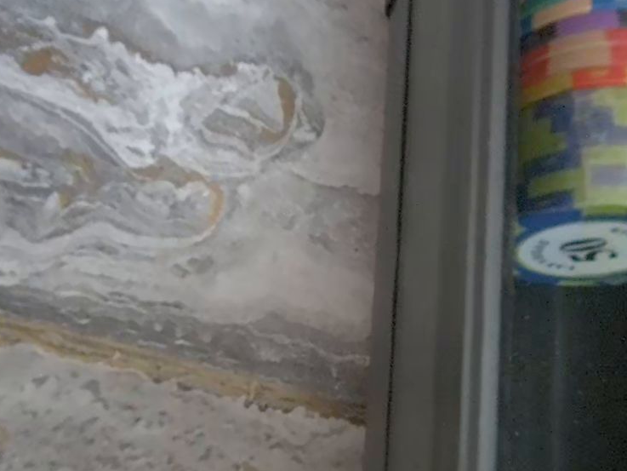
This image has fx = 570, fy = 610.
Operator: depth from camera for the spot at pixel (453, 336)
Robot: Somewhere near 7.5 centimeters.
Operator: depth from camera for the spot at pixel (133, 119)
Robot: Somewhere near 12.2 centimeters.
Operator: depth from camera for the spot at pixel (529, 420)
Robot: Somewhere near 11.1 centimeters.
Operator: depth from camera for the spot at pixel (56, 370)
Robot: Somewhere near 10.6 centimeters.
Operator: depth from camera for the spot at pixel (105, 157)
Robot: Somewhere near 11.9 centimeters.
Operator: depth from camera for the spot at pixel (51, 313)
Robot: Somewhere near 10.9 centimeters.
